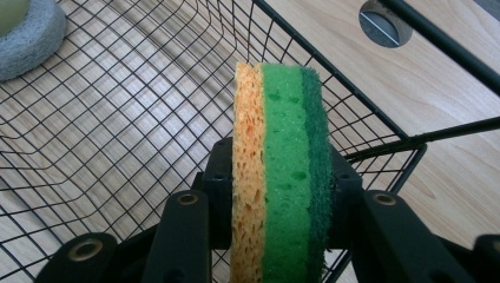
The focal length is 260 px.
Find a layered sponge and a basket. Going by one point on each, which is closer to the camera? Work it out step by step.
Layered sponge: at (282, 162), depth ~ 7.1 cm
Basket: at (117, 114), depth ~ 17.0 cm
Compare the depths: 7.1 < 17.0
Answer: layered sponge
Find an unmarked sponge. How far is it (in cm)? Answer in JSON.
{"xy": [32, 41], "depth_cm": 15.4}
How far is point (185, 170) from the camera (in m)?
0.168
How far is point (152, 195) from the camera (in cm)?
16.2
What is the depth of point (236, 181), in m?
0.074
